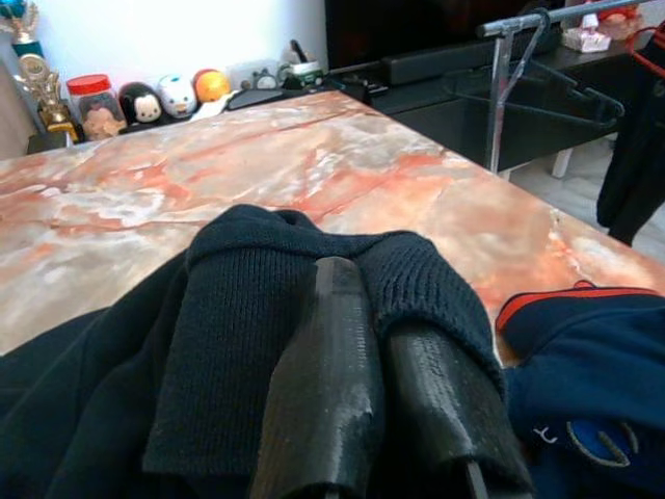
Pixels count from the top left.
closer to camera: pixel (x=296, y=45) or pixel (x=98, y=257)? Tell me briefly.
Pixel (x=98, y=257) is nearer the lens.

closer to camera: pixel (x=52, y=405) or pixel (x=63, y=312)? Tell me briefly.
Pixel (x=52, y=405) is nearer the lens.

closer to camera: pixel (x=163, y=194) or pixel (x=355, y=102)? Tell me briefly.
Pixel (x=163, y=194) is nearer the lens.

the camera and pixel (x=63, y=63) more than 100 inches apart? Return a boolean.
False

